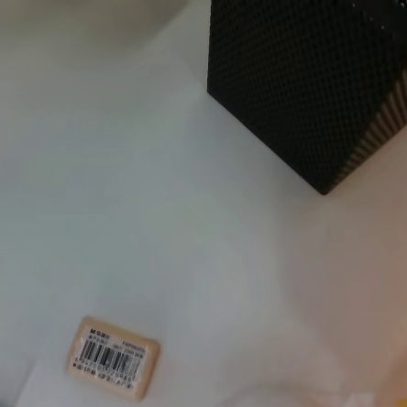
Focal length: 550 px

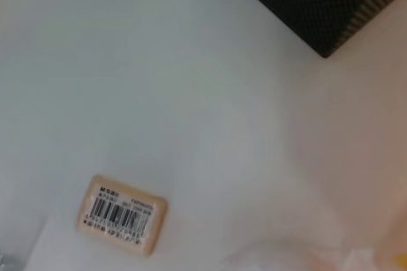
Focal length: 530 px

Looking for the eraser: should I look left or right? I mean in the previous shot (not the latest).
left

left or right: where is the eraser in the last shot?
left

